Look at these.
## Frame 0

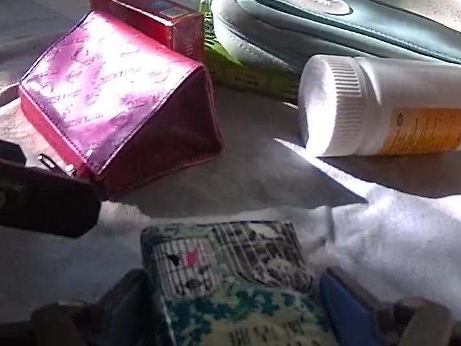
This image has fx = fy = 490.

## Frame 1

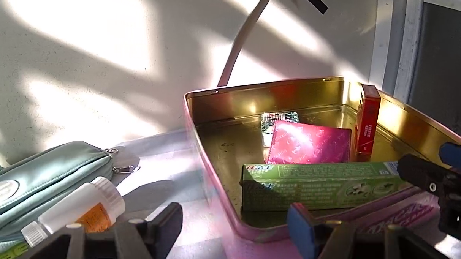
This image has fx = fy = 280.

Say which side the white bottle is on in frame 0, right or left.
right
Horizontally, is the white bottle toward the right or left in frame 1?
left
